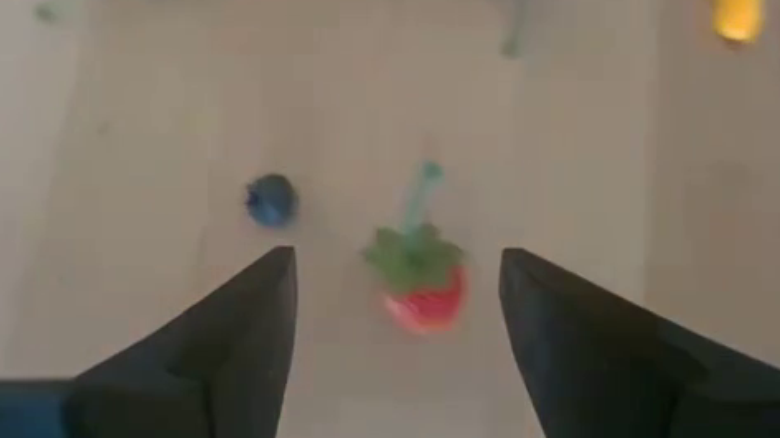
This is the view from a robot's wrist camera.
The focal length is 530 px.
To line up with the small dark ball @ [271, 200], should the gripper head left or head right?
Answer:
left
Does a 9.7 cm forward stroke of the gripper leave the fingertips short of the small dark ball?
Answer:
no
